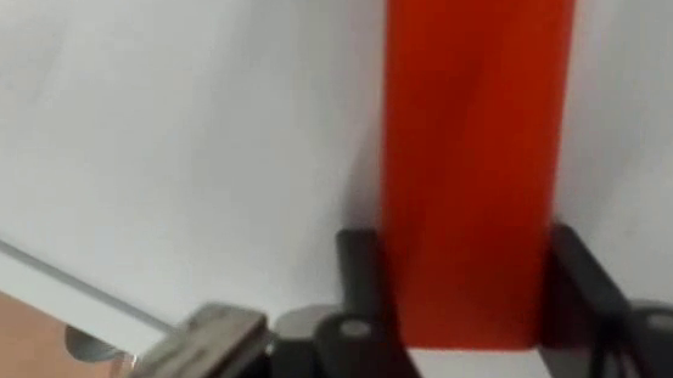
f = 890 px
Can you tell how far the spot at pixel (303, 75) is from the camera? Round it.
Approximately 16 centimeters
depth check: the spot at pixel (383, 249) beyond the spot at pixel (324, 326)? Yes or no?
Yes
Measure the straight-line distance from the spot at pixel (32, 86) to the spot at pixel (324, 326). Round it.
Approximately 8 centimeters
Where along the depth axis is the spot at pixel (32, 86), counting from the camera? Round it.
Approximately 16 centimeters
Which is closer: the spot at pixel (172, 345), the spot at pixel (313, 229)?
The spot at pixel (172, 345)
What's the depth to the spot at pixel (291, 292)? Round it.
Approximately 18 centimeters
